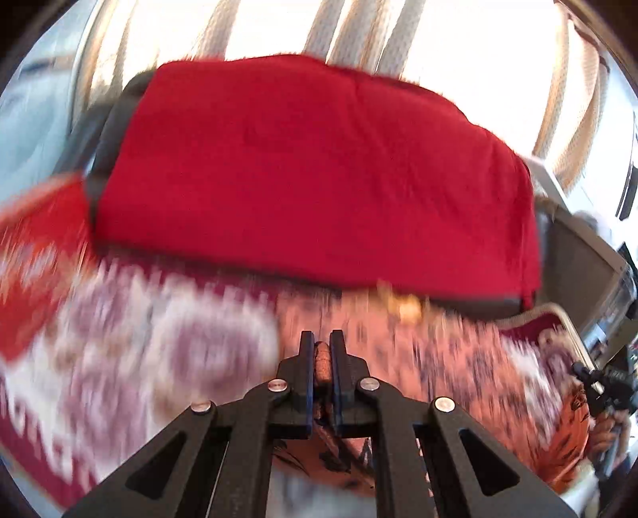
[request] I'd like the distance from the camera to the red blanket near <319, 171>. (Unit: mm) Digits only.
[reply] 425
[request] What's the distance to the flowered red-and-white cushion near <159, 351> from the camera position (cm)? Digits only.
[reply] 23.9
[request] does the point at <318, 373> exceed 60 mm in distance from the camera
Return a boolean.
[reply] True
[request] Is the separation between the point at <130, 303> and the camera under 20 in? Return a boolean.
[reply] True
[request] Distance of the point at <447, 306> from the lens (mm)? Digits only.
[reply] 481
